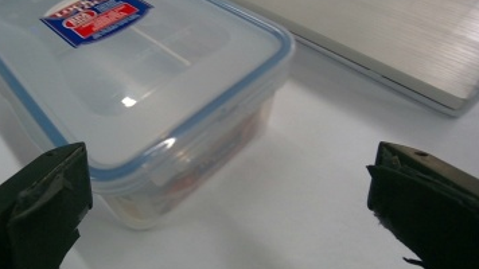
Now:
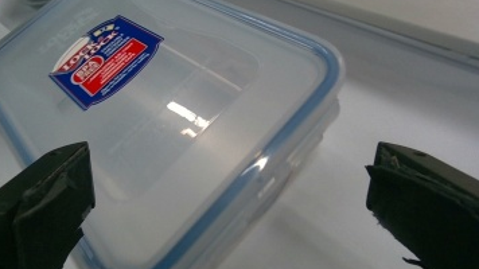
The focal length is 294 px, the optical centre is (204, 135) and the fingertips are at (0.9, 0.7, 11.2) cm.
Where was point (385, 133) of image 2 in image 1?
[321, 123]
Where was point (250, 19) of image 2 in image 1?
[227, 6]
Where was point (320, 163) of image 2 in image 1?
[268, 140]
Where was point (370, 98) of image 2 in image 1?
[309, 95]
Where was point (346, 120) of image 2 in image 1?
[289, 108]
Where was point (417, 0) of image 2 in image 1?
[349, 30]
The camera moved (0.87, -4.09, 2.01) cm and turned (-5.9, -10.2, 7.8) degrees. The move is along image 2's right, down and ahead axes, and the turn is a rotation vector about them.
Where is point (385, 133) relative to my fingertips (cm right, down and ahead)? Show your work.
Same point in image 1: (321, 123)
Lens distortion: small
Corrected for the turn = (321, 123) rotated by (5.9, 10.2, -7.8) degrees = (384, 68)
Shift in y = 68 - 133 = -65 px
Pixels from centre = 68 - 135 = -67 px
Depth = (focal length * move down - pixels from centre * move ahead) / shift = (294 * (-4.09) - (-67) * 2.01) / (-65) = (-1202.46 - (-134.67)) / (-65) = -1067.79 / (-65) = 16.4 cm
Right of the camera ≈ 10.3 cm
Down from the camera ≈ -0.1 cm
From the fingertips = (right, down, depth) - fingertips = (10.3, -0.1, 16.4) - (0.9, 0.7, 11.2) = (9.4, -0.8, 5.2) cm
If I closed now, would that point be between the fingertips? no
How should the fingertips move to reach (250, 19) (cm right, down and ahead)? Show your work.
Same point in image 1: (227, 6)
Lens distortion: small
Corrected for the turn = (227, 6) rotated by (5.9, 10.2, -7.8) degrees = (262, -42)
Shift in y = -42 - 19 = -61 px
Pixels from centre = -42 - 135 = -177 px
Depth = (focal length * move down - pixels from centre * move ahead) / shift = (294 * (-4.09) - (-177) * 2.01) / (-61) = (-1202.46 - (-355.77)) / (-61) = -846.69 / (-61) = 13.9 cm
Right of the camera = (x - centre x) * depth / focal length = (250 - 204) * 13.9 / 294 = 2.2 cm
Down from the camera = (y - centre y) * depth / focal length = (19 - 135) * 13.9 / 294 = -5.5 cm
From the fingertips = (right, down, depth) - fingertips = (2.2, -5.5, 13.9) - (0.9, 0.7, 11.2) = (1.3, -6.2, 2.7) cm
If I closed now, would that point be between the fingertips? no
